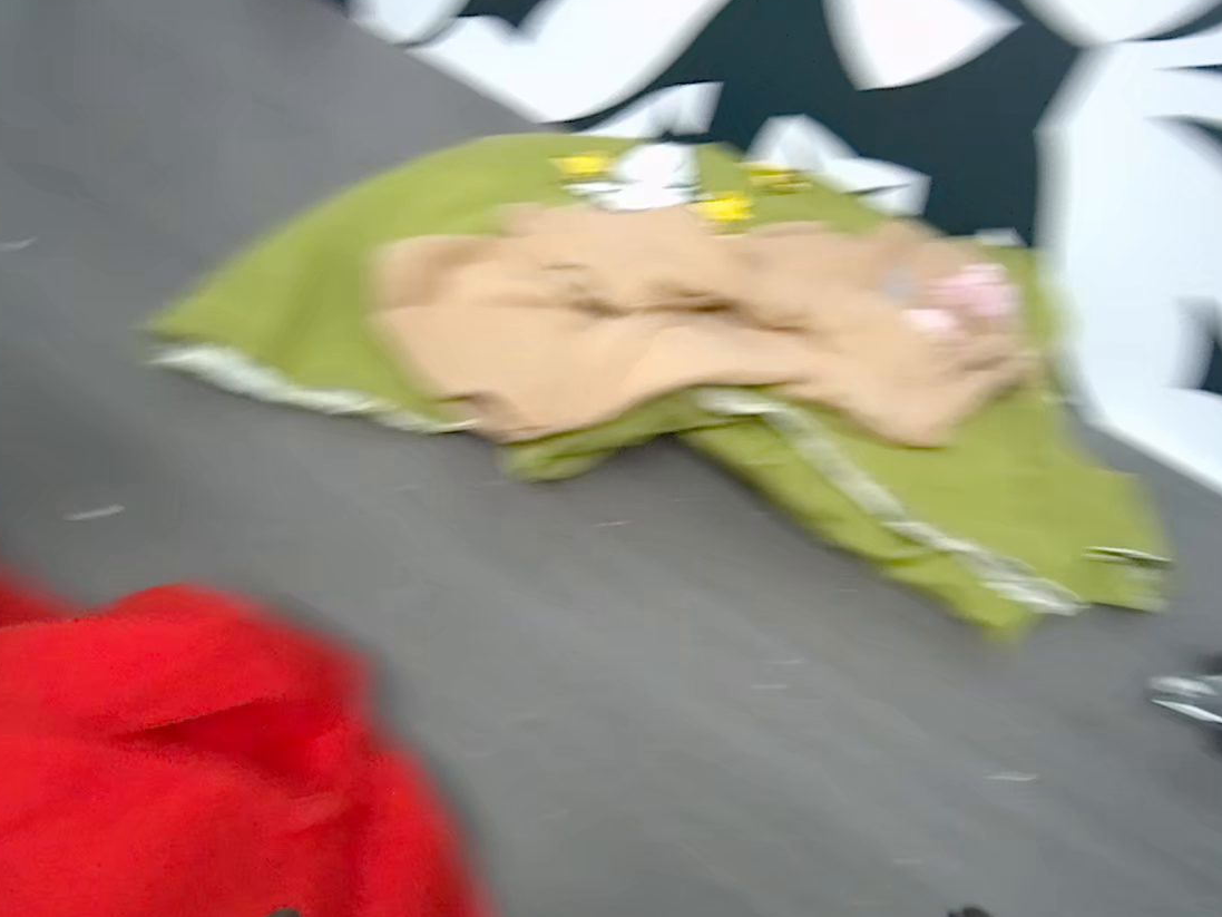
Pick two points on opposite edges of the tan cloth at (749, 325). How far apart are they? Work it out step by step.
Physical span ≈ 33.3 cm
Edge pixels: (373, 321), (1015, 328)
Span in pixels = √((1015 − 373)² + (328 − 321)²) = 642 px
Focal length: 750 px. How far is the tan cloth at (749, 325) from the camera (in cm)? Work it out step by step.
Depth = focal length × physical span ÷ span in pixels = 750 × 33.3 ÷ 642 = 38.9 cm
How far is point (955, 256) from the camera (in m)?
0.443
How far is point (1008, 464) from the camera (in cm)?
35.8
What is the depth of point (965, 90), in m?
0.493
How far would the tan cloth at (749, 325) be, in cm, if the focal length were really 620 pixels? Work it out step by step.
Depth = focal length × physical span ÷ span in pixels = 620 × 33.3 ÷ 642 = 32.2 cm
